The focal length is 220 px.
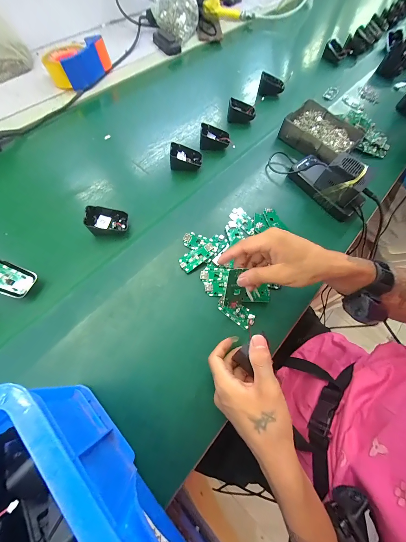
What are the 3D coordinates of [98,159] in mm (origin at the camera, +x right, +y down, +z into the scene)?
(-331, -354, 703)

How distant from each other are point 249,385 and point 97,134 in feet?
2.535

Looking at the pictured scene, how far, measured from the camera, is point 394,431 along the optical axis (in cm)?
26.8

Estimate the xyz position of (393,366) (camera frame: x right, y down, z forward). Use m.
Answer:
(0.308, 0.154, 0.358)

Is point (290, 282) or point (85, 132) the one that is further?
point (85, 132)

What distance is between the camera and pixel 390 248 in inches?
28.92

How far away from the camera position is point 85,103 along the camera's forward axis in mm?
589

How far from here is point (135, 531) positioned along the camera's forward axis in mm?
167

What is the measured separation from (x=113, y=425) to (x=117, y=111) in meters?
0.776

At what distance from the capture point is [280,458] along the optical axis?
0.217 meters

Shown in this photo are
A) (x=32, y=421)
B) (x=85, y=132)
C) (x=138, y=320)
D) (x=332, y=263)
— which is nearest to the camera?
(x=32, y=421)

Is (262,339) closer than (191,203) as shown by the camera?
Yes

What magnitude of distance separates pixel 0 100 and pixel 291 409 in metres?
1.041

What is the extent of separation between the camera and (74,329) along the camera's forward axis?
32.9cm

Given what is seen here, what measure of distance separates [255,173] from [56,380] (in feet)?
1.656

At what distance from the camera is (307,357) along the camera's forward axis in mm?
443

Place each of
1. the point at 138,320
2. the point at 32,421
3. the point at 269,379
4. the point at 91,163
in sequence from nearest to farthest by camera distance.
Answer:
the point at 32,421 → the point at 269,379 → the point at 138,320 → the point at 91,163

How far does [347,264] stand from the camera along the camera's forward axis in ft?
0.910

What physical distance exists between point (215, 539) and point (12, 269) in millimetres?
705

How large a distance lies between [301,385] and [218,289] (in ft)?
0.786

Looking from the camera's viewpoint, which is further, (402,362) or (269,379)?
(402,362)

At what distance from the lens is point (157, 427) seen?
11.42 inches

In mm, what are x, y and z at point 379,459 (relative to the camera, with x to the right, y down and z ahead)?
(211, 224, 264)
